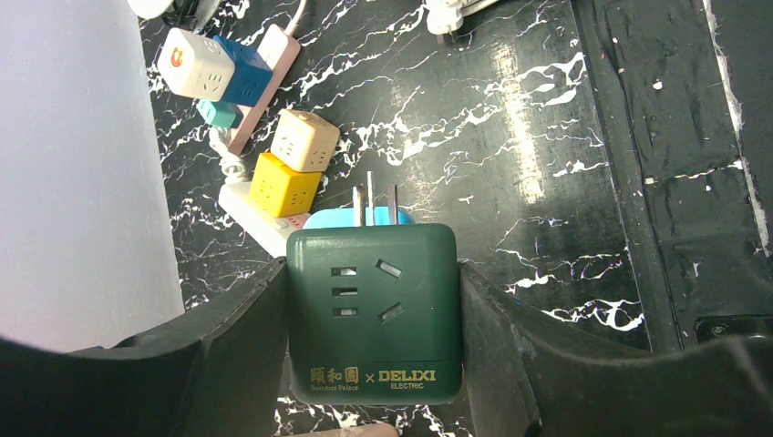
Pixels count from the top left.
(1) What's the grasp width for the yellow cube?
Solution: 7.7 cm.
(2) What is the depth value of the yellow cube?
Solution: 46.6 cm.
